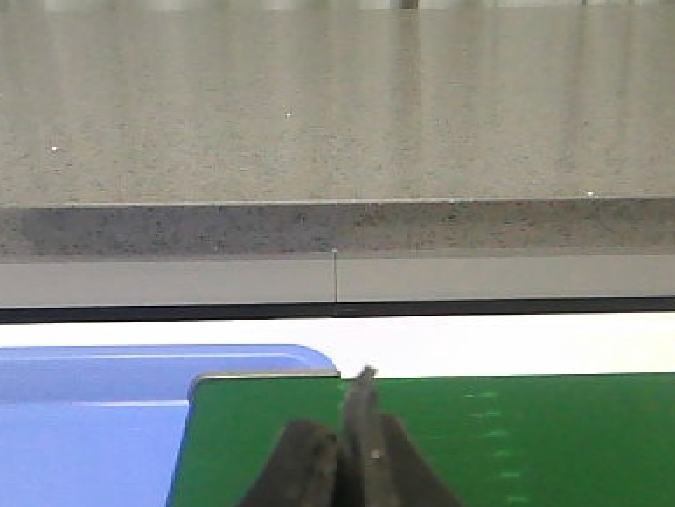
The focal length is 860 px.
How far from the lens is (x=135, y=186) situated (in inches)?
24.42

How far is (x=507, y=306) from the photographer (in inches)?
24.95

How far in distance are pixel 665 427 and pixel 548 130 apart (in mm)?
353

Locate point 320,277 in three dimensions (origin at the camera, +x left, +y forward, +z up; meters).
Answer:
(0.012, 0.621, -0.017)

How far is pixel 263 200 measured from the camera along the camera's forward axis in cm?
59.5

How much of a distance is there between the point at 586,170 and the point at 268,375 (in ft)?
1.01

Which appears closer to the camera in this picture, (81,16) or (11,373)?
(11,373)

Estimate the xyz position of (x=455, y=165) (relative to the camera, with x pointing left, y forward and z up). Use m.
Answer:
(-0.088, 0.644, 0.066)

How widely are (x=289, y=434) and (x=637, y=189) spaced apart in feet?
1.76

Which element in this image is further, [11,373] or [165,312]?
[165,312]

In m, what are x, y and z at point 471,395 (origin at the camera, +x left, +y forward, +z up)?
(-0.068, 0.435, -0.073)

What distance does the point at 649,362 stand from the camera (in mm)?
572

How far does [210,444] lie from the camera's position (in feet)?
1.33

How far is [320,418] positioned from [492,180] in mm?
266

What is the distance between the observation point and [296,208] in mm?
591

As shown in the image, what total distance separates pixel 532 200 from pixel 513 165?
6.3 cm

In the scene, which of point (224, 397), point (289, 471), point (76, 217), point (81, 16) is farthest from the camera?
point (81, 16)

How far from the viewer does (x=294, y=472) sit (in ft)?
0.31

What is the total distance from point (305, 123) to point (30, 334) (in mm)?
286

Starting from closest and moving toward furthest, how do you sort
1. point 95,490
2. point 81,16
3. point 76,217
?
point 95,490 → point 76,217 → point 81,16

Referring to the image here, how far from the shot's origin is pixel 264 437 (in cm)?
41.0

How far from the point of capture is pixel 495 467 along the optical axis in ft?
1.27

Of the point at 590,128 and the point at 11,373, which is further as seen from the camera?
the point at 590,128
